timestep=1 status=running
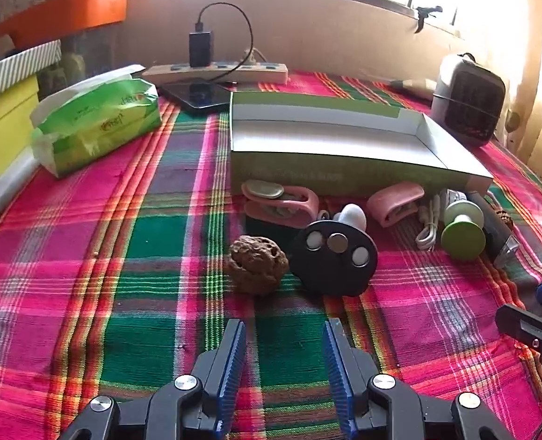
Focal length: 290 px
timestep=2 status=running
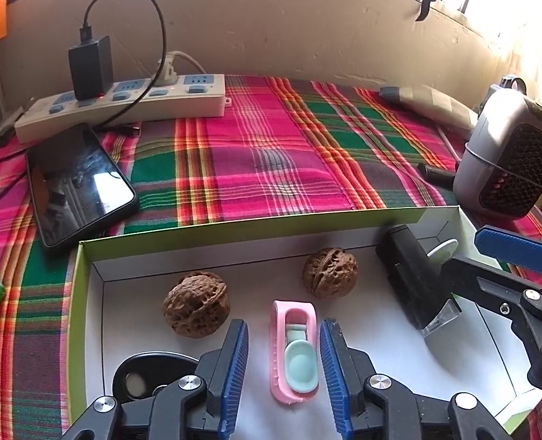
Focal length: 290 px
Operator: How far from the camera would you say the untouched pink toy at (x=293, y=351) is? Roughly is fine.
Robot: 11 cm
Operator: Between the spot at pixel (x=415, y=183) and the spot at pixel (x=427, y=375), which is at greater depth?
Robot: the spot at pixel (x=415, y=183)
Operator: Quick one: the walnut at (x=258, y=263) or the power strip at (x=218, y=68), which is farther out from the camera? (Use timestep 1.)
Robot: the power strip
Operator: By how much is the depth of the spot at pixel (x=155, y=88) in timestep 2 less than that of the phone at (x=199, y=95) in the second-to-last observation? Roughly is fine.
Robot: 8 cm
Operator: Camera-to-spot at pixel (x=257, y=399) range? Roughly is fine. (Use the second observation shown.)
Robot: 11 cm
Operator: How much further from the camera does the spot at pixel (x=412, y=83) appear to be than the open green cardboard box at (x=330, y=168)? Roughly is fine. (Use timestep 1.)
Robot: 33 cm
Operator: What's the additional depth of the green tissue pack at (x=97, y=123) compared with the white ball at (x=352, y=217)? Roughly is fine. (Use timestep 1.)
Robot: 7 cm
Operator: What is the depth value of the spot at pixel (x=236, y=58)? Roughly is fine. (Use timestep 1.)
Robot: 57 cm
